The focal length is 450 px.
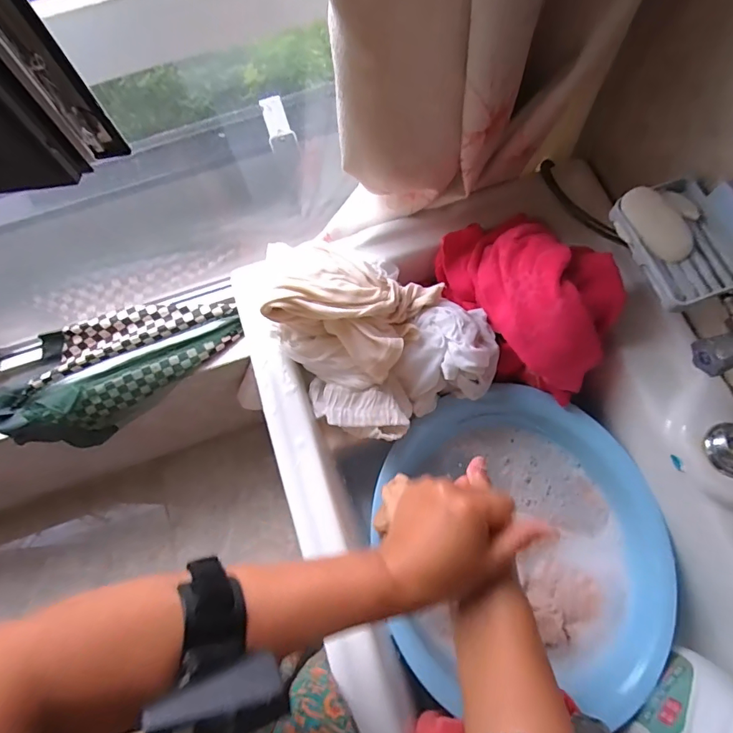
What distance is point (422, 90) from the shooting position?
0.42 meters

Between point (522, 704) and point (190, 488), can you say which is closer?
point (522, 704)

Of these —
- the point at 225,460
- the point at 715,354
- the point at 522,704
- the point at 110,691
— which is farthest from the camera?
the point at 225,460

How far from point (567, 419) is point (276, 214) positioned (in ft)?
2.42

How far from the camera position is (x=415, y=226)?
601 mm

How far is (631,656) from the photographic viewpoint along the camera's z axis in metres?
0.52

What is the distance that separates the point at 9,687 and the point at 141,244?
110.7 cm

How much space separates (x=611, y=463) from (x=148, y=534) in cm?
123.9

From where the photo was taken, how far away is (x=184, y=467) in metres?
1.26

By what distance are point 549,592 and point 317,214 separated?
72.9 centimetres

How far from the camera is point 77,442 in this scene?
938mm

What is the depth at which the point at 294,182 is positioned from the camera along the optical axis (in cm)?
92.2

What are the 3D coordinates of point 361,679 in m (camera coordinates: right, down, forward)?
(-0.005, 0.308, 0.447)

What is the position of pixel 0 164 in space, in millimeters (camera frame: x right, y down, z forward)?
(-264, -146, 327)

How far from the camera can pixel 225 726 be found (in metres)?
0.23

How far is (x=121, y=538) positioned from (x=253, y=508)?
42.6 cm

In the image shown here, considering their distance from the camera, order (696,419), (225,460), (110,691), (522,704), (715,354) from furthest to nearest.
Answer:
(225,460) → (696,419) → (715,354) → (522,704) → (110,691)

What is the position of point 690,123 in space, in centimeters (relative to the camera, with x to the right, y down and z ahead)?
(32.0, -24.0, 44.6)

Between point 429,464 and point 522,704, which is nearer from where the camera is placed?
point 522,704

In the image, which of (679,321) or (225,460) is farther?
(225,460)

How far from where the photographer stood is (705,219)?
0.45 metres

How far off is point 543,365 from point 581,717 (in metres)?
0.36

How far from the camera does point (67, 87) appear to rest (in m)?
0.33
